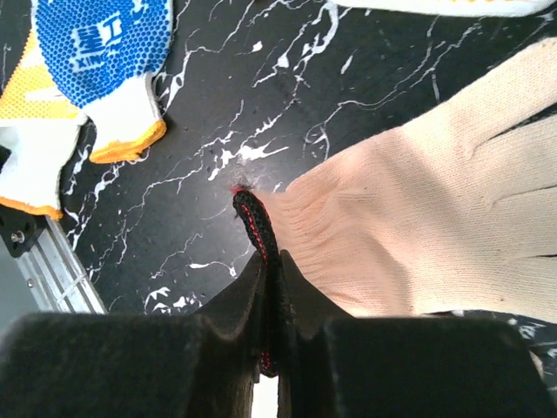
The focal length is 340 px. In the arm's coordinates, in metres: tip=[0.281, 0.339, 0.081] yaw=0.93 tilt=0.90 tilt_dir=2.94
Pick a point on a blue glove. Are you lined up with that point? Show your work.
Blue glove: at (105, 48)
Spot straight below the gripper: (315, 241)
Offset right in the image ≈ -0.174 m
Offset up in the image ≈ 0.137 m
Image right, in the arm's axes = (cos(yaw), sin(yaw)) = (cos(0.93), sin(0.93)) = (0.598, 0.802)
Image up, in the arm's axes = (-sin(yaw), cos(yaw)) = (-0.802, 0.598)
Move = offset right · image right + offset up · image up = -0.174 · (0.598, 0.802) + 0.137 · (-0.802, 0.598) = (-0.214, -0.058) m
Goal = tip + move = (0.281, 0.339) + (-0.214, -0.058) = (0.067, 0.281) m
Distance to move = √((-0.214)² + (-0.058)²) = 0.222 m
Lined up (within 0.02 m)? 0.222 ≥ 0.02, so no
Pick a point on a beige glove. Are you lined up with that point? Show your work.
Beige glove: at (428, 218)
Spot straight below the gripper: (315, 241)
Offset right in the image ≈ 0.059 m
Offset up in the image ≈ 0.015 m
Image right, in the arm's axes = (cos(yaw), sin(yaw)) = (cos(0.93), sin(0.93)) = (0.598, 0.802)
Image up, in the arm's axes = (-sin(yaw), cos(yaw)) = (-0.802, 0.598)
Move = offset right · image right + offset up · image up = 0.059 · (0.598, 0.802) + 0.015 · (-0.802, 0.598) = (0.023, 0.056) m
Goal = tip + move = (0.281, 0.339) + (0.023, 0.056) = (0.304, 0.395) m
Distance to move = √(0.023² + 0.056²) = 0.061 m
Lined up (within 0.02 m)? 0.061 ≥ 0.02, so no
